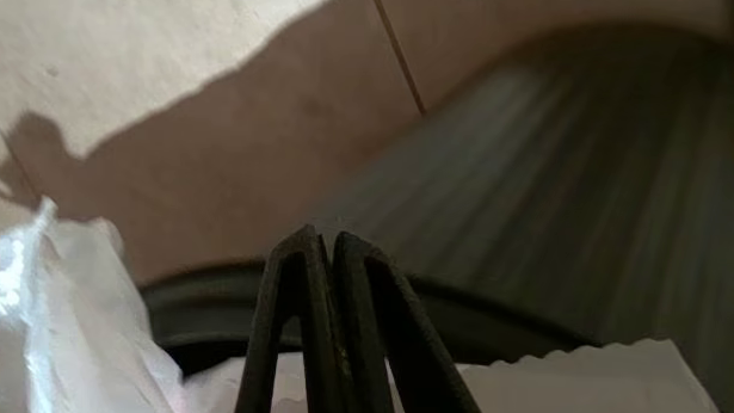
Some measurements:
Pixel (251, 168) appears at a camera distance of 48.8 centimetres.
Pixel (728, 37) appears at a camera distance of 37.4 centimetres.
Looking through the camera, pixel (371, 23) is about 42.5 centimetres away.
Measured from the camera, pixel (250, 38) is 45.1 centimetres away.
